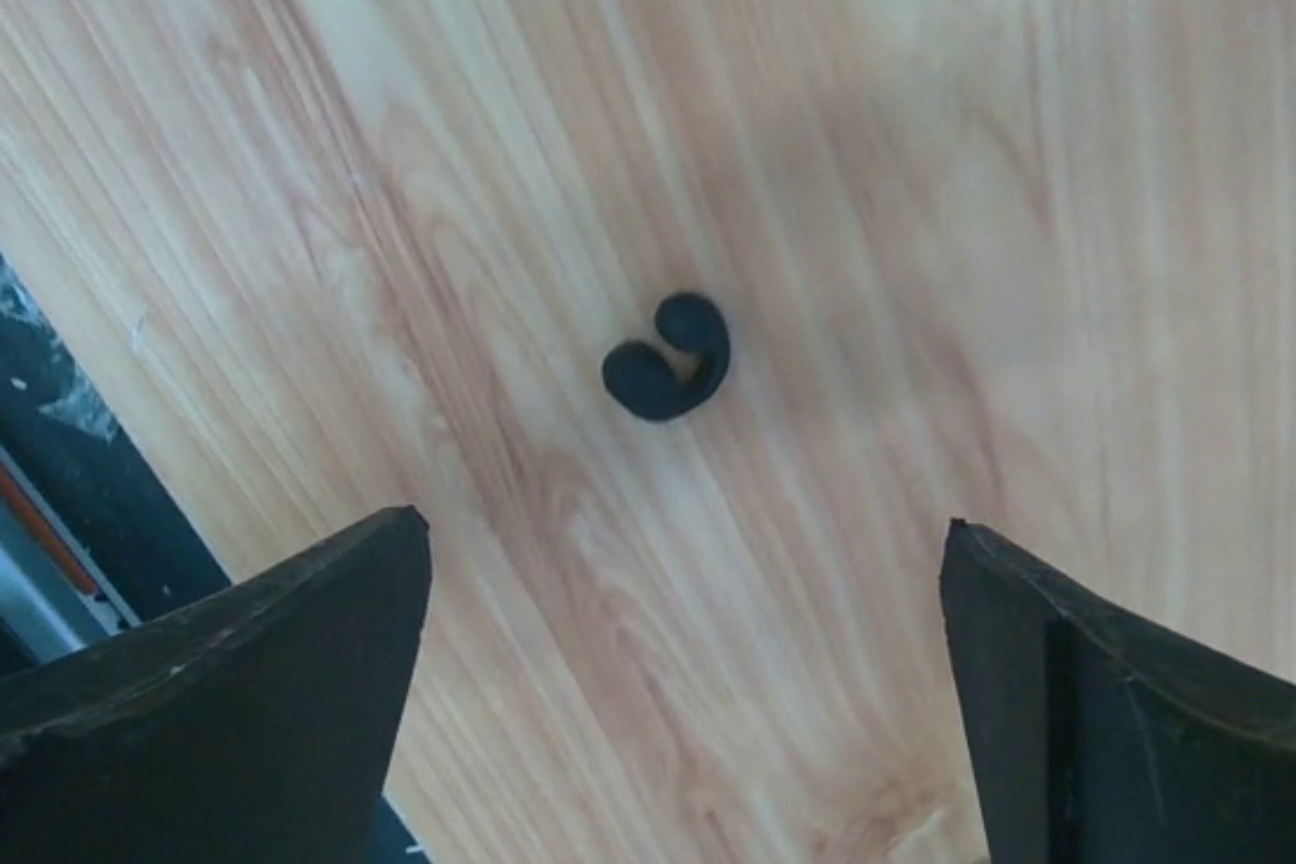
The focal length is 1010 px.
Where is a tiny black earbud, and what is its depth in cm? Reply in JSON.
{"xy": [658, 395], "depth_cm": 20.0}
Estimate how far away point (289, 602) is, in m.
0.105
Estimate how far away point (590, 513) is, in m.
0.221
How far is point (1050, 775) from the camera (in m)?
0.094
